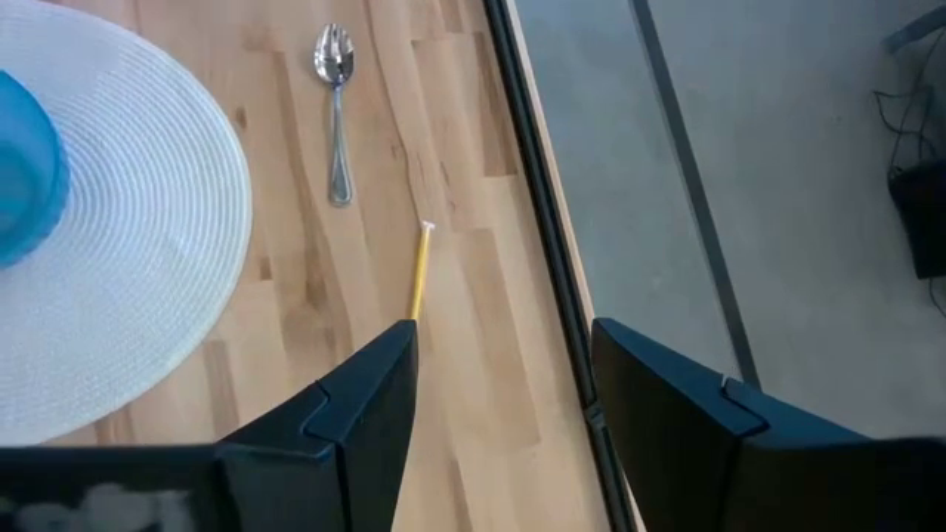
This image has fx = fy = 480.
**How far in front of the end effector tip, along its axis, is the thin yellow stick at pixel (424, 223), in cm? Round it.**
About 37 cm

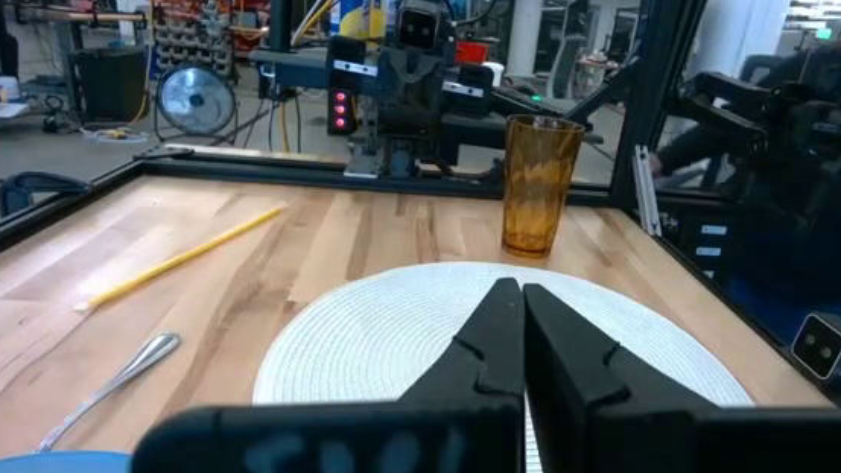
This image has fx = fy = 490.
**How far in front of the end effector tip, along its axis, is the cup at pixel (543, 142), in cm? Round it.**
About 40 cm

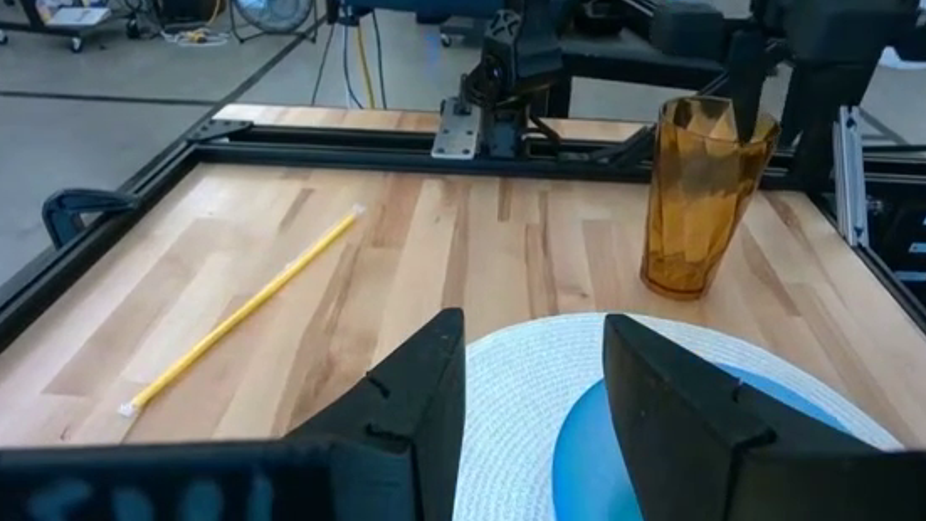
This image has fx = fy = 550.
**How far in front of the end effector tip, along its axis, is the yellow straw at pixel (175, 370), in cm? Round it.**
About 23 cm

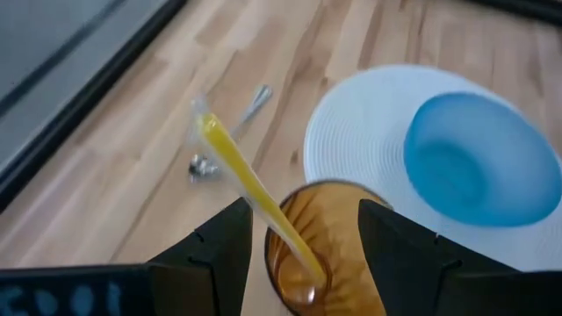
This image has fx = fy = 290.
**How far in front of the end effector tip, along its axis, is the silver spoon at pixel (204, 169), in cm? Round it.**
About 23 cm

